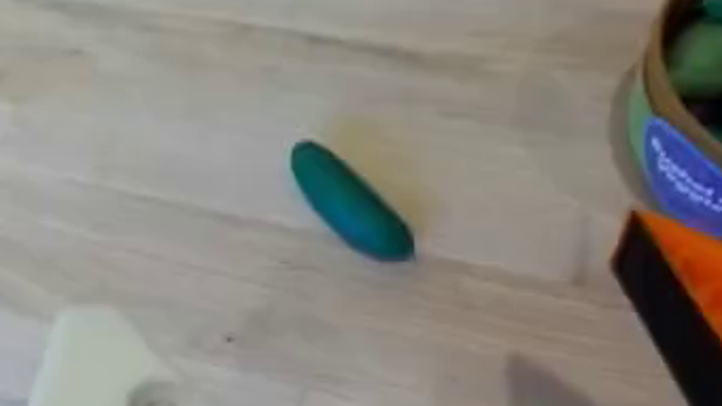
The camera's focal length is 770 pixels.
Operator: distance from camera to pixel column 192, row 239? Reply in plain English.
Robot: Pixel column 192, row 239 sits 461 mm from the camera.
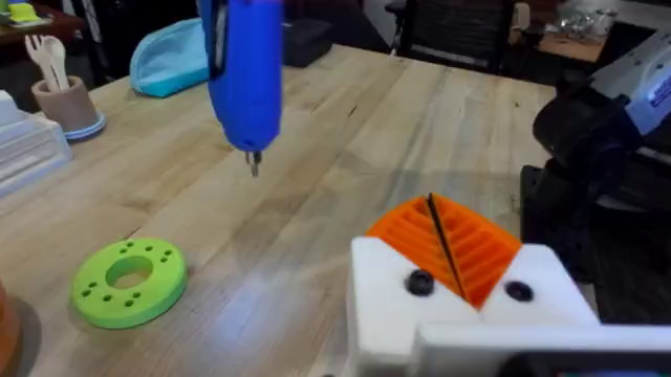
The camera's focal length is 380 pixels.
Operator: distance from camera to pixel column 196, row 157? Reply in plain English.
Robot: Pixel column 196, row 157 sits 509 mm from the camera.
